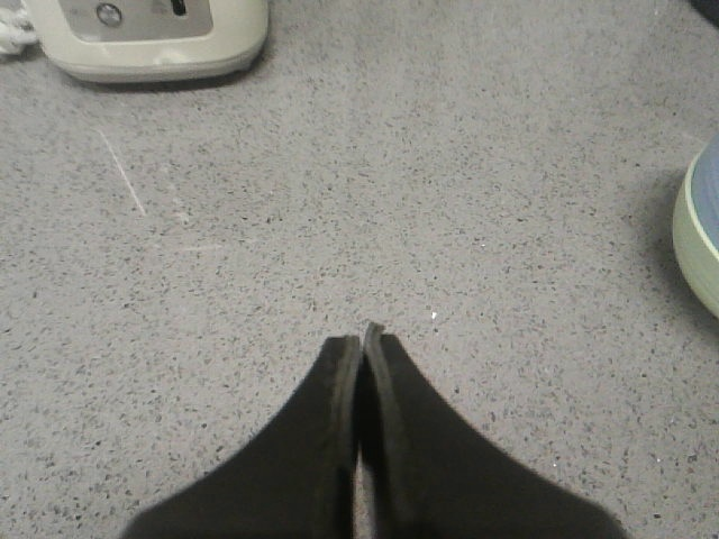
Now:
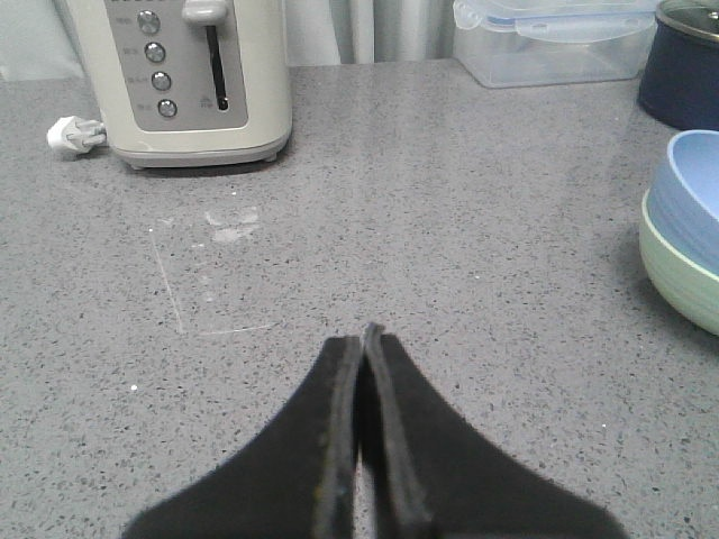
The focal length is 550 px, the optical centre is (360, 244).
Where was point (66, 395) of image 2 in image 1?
[28, 402]
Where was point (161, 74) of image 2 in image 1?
out of view
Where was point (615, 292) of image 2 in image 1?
[634, 267]
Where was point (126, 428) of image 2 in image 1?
[97, 443]
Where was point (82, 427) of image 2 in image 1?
[49, 442]
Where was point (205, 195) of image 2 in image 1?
[167, 122]
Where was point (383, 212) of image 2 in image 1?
[379, 150]
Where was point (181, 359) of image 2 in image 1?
[153, 355]
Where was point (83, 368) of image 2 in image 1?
[44, 366]
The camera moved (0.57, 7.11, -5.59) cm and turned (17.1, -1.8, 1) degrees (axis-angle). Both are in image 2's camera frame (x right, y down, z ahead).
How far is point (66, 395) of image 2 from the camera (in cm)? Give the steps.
Match in image 1: (28, 402)
Lens distortion: small
Without the rotation = (28, 402) rotated by (-17.1, 1.8, -1) degrees = (9, 604)
Shift in y = 604 - 395 = 209 px
Pixels from centre = 604 - 244 = 360 px
Depth = (focal length * move down - pixels from centre * move ahead) / shift = (550 * 7.11 - 360 * (-5.59)) / 209 = (3910.5 - (-2012.4)) / 209 = 5922.9 / 209 = 28.3 cm
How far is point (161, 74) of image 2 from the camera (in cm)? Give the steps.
Match in image 1: out of view, so can't triangulate
Depth by eye: about 39.6 cm
